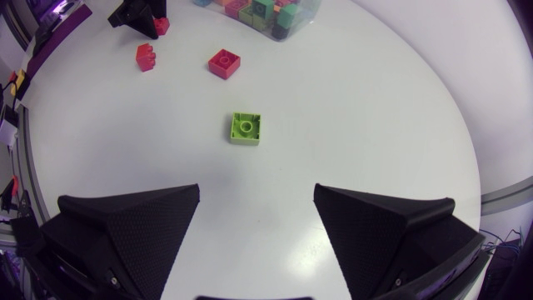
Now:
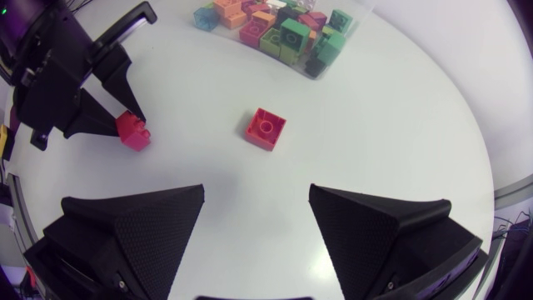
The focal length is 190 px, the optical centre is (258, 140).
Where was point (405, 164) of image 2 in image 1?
[360, 120]
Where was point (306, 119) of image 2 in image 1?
[263, 67]
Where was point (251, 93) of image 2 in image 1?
[224, 47]
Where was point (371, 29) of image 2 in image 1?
[351, 17]
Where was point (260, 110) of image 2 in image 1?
[224, 53]
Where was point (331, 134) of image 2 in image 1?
[283, 79]
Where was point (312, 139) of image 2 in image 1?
[265, 80]
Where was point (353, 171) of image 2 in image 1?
[298, 109]
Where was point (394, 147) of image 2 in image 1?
[347, 103]
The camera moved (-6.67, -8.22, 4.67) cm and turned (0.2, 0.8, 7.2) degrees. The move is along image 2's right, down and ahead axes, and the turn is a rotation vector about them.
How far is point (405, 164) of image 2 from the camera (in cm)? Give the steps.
In image 1: (360, 120)
Lens distortion: too large to triangulate
Depth ~ 20.9 cm
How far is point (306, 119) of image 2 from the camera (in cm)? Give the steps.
In image 1: (263, 67)
Lens distortion: small
Without the rotation = (263, 67) rotated by (-0.2, -0.8, -7.2) degrees = (251, 68)
Parallax in x = 251 - 306 = -55 px
Pixels from centre = 251 - 258 = -7 px
Depth = (focal length * move right - pixels from centre * move ahead) / parallax = (190 * (-6.67) - (-7) * 4.67) / (-55) = (-1267.3 - (-32.69)) / (-55) = -1234.61 / (-55) = 22.4 cm
